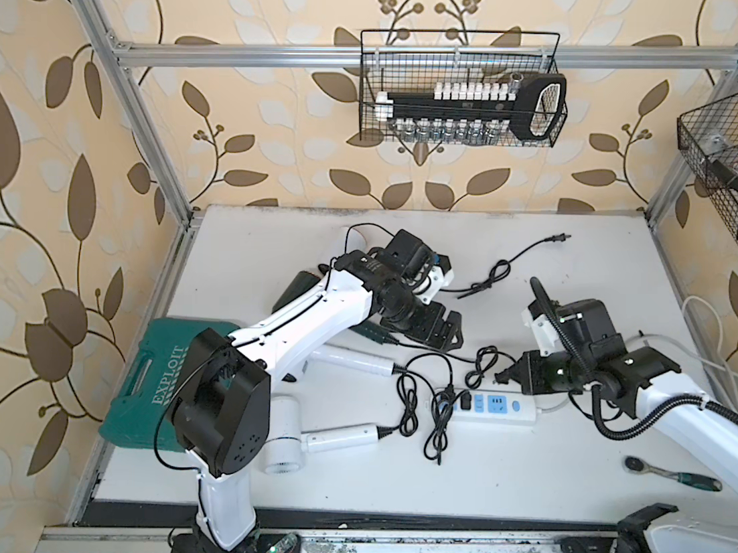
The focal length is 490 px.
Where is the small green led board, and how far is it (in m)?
(281, 546), 0.758 m
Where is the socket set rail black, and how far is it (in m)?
(531, 104), 0.849 m
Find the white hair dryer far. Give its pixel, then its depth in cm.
(501, 270), 111.0 cm
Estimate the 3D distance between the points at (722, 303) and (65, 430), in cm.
126.6
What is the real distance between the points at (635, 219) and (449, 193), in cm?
47.3
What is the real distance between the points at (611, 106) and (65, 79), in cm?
103.4
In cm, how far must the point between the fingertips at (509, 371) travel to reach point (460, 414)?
12.0
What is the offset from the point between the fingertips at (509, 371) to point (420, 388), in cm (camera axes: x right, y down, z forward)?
-14.9, 5.2, 8.6
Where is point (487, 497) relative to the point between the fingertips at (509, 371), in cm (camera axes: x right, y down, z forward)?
-4.6, 19.7, -4.2
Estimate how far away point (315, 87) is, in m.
1.01
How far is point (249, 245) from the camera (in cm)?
118.9
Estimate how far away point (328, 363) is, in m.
0.95
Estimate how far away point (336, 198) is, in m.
1.23
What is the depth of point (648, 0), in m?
0.87
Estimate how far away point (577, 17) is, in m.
0.89
